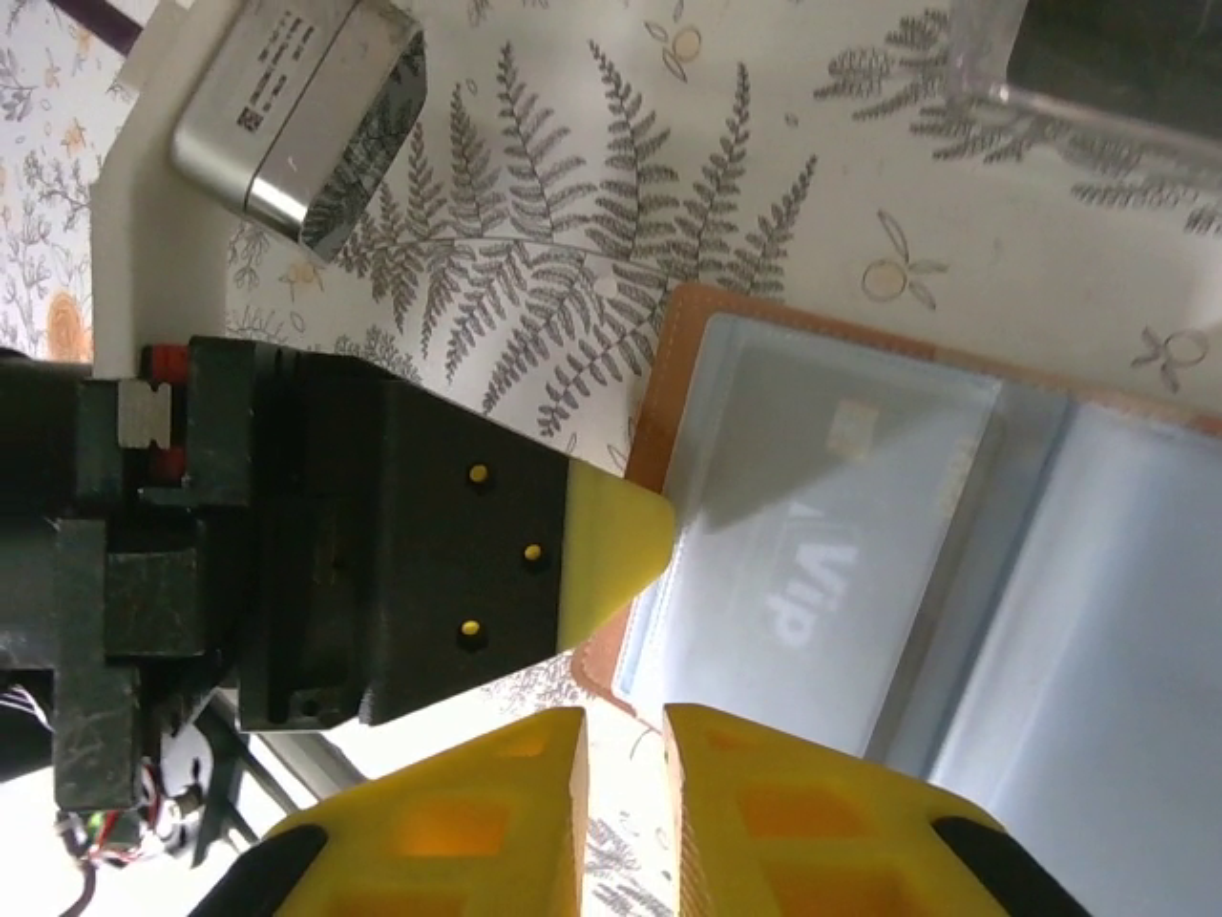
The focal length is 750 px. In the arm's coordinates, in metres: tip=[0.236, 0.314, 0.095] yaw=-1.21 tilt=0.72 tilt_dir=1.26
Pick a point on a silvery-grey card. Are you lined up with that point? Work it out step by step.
Silvery-grey card: pixel (812, 545)
Where the gripper would land if it went straight down: (817, 625)
Error right in the image ≈ -0.001 m
Error up in the image ≈ 0.017 m
Image right, in the arm's axes = (cos(yaw), sin(yaw)) = (cos(-1.21), sin(-1.21)) = (0.353, -0.936)
Image up, in the arm's axes = (-sin(yaw), cos(yaw)) = (0.936, 0.353)
Move = error right × image right + error up × image up = -0.001 × (0.353, -0.936) + 0.017 × (0.936, 0.353) = (0.016, 0.007) m
Goal = tip + move = (0.236, 0.314) + (0.016, 0.007) = (0.252, 0.321) m
Distance to move = √(0.016² + 0.007²) = 0.017 m
Lined up (within 0.02 m)? 0.017 < 0.02, so yes
